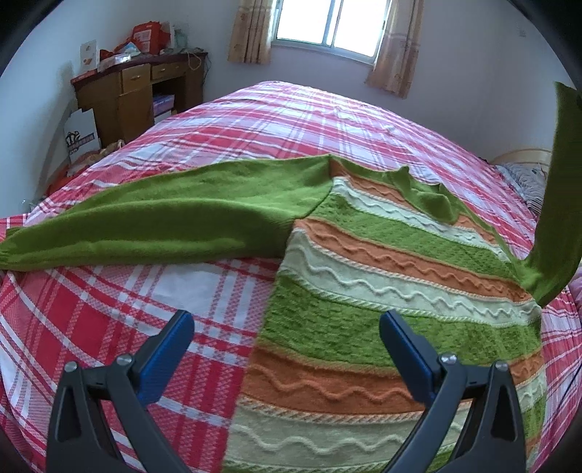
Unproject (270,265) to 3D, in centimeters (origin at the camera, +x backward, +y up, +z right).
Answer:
(-16.7, -1.2, -1.0)

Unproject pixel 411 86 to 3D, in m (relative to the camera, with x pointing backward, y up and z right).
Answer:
(-1.321, 1.412, 1.110)

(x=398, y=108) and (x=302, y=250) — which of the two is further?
(x=398, y=108)

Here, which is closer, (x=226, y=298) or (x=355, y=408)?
(x=355, y=408)

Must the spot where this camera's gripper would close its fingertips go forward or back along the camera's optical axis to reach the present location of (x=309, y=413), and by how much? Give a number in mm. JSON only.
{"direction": "back", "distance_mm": 32}

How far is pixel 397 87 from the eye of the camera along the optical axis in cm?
131.0

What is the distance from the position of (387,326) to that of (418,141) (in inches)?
30.42

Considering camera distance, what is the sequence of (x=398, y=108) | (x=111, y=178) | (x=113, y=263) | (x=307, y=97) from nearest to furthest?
(x=113, y=263), (x=111, y=178), (x=307, y=97), (x=398, y=108)

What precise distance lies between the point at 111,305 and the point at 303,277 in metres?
0.139

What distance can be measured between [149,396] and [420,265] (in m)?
0.230

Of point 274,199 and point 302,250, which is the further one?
point 274,199

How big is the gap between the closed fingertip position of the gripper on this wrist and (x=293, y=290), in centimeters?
1.6

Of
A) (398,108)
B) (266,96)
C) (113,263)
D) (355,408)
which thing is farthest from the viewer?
(398,108)

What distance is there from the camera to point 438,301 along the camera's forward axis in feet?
0.536

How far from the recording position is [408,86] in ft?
4.243

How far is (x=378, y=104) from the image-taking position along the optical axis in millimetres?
1545

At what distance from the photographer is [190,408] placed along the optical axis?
93 millimetres

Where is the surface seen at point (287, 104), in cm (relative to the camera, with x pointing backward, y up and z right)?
(-55.2, 41.7, 1.0)

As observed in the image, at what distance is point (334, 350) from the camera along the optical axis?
0.127m

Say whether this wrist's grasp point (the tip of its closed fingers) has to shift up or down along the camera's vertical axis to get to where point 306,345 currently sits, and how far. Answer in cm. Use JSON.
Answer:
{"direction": "down", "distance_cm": 2.4}

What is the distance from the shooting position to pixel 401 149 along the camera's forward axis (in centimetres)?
45.7

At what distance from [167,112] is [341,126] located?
5.239 ft

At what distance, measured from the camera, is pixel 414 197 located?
0.287 m

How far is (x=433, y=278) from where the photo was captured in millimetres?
181

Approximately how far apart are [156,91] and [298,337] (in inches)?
81.38

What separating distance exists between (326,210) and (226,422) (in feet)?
0.615

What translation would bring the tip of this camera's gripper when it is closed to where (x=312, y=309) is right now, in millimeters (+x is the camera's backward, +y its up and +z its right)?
(-13, -6, 19)
